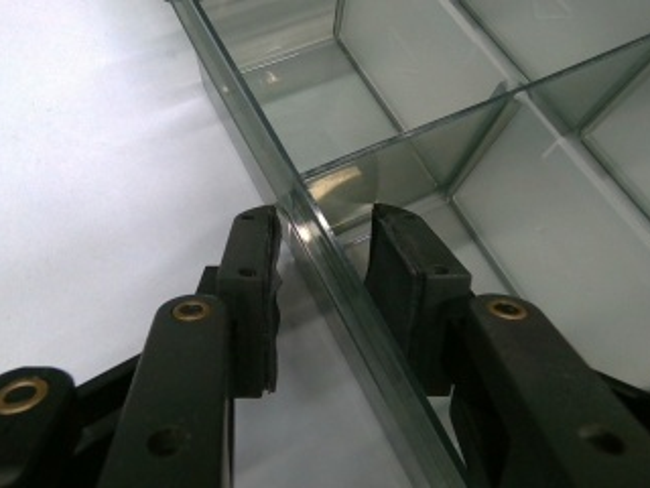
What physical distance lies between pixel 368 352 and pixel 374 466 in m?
0.04

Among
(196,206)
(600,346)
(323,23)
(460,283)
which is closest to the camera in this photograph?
(460,283)

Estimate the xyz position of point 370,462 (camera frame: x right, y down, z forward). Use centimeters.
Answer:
(1.0, 4.8, 9.8)

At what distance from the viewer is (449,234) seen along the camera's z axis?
0.12m

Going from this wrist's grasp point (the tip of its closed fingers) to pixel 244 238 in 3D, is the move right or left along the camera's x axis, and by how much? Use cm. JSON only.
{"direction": "left", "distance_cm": 1.7}

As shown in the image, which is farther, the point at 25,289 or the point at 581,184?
the point at 25,289

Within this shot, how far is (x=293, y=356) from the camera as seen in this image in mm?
105

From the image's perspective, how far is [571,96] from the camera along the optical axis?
0.352ft

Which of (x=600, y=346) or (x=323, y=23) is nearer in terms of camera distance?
(x=600, y=346)

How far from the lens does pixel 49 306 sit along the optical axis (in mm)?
104

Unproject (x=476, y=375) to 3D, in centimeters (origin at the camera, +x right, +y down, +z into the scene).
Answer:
(2.2, 1.9, 6.6)

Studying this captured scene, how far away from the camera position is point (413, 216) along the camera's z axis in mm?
90

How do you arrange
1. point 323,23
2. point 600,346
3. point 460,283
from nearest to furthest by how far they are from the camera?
point 460,283 → point 600,346 → point 323,23

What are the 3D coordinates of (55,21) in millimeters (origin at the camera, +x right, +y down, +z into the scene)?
(-89, -73, 139)

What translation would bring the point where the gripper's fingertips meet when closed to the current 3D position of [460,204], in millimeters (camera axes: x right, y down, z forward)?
(34, -13, 10)

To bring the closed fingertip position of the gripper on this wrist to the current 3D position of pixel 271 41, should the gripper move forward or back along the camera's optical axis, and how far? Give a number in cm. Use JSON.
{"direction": "forward", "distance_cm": 3.0}

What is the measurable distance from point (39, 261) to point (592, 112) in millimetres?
155

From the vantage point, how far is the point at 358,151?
7.9 cm

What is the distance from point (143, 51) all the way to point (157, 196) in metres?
0.05

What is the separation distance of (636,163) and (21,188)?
169 mm

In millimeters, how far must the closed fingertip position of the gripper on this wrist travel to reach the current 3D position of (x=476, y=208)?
38

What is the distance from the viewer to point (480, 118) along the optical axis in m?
0.09

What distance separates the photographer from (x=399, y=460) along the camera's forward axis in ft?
0.32

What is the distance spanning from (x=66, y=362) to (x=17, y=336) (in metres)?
0.01

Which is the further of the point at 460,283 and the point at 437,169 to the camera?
the point at 437,169

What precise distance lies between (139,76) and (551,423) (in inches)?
5.42

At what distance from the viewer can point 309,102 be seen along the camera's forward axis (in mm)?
135
